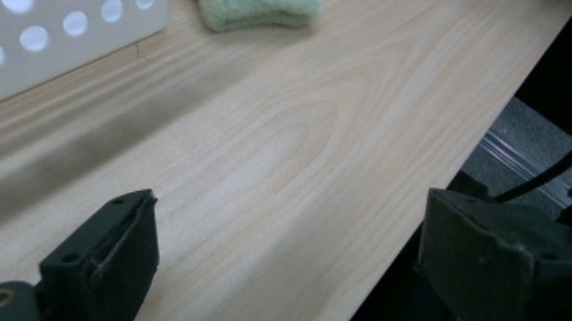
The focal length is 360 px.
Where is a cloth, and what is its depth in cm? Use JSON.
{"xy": [237, 7], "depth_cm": 16.2}
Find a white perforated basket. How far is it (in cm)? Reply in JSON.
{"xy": [4, 36], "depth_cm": 11.1}
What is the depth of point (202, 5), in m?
0.165
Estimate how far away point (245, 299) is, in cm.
11.5
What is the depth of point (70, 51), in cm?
13.3
